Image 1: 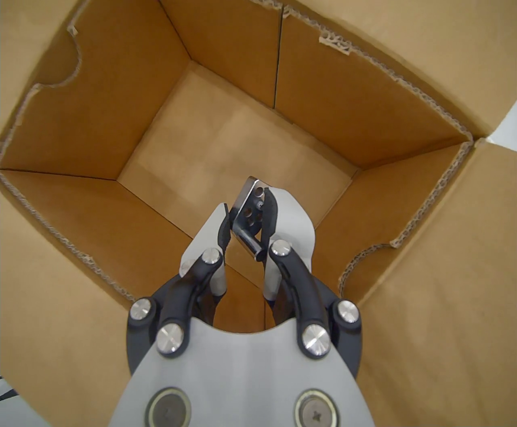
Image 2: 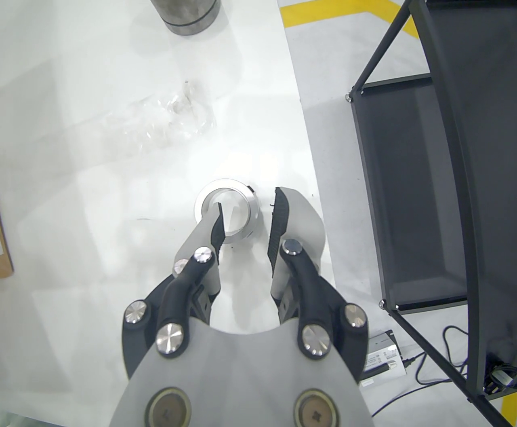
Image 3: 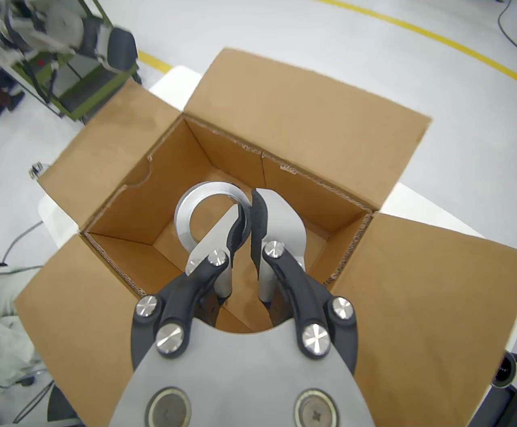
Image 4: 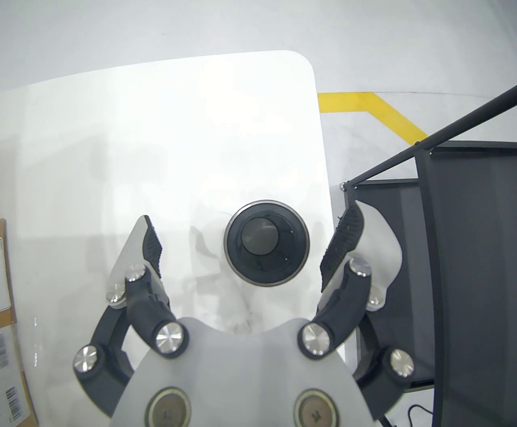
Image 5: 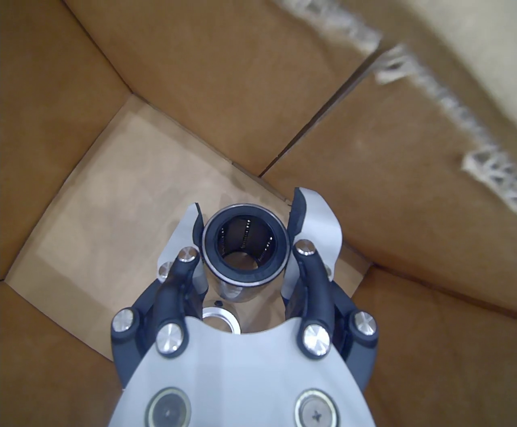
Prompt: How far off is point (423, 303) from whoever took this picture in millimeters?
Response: Approximately 134 millimeters

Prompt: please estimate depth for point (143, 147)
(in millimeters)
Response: Approximately 173 millimeters

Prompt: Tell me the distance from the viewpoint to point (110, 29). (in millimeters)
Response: Approximately 88 millimeters

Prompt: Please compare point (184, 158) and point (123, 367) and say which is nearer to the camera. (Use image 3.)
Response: Point (123, 367)

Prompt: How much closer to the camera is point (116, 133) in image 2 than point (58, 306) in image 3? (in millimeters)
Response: 51 millimeters

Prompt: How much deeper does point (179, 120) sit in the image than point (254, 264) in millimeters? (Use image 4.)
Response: Approximately 80 millimeters

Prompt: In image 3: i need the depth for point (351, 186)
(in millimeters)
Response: Approximately 213 millimeters

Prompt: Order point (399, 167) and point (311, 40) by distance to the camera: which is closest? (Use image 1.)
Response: Point (311, 40)

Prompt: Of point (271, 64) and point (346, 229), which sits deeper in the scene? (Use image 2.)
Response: Point (346, 229)

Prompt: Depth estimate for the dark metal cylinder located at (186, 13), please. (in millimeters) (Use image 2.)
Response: Approximately 135 millimeters

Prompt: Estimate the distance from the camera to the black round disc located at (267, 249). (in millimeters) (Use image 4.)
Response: Approximately 116 millimeters

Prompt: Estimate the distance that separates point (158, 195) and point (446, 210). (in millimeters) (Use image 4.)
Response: Approximately 539 millimeters

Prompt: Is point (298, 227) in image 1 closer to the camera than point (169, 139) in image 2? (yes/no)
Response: Yes

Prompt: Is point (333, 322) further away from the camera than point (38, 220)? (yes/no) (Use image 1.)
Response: No

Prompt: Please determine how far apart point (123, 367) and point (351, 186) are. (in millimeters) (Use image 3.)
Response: Approximately 313 millimeters

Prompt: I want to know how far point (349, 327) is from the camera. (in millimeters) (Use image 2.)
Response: Approximately 64 millimeters

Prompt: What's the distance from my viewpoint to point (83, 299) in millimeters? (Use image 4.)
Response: Approximately 179 millimeters

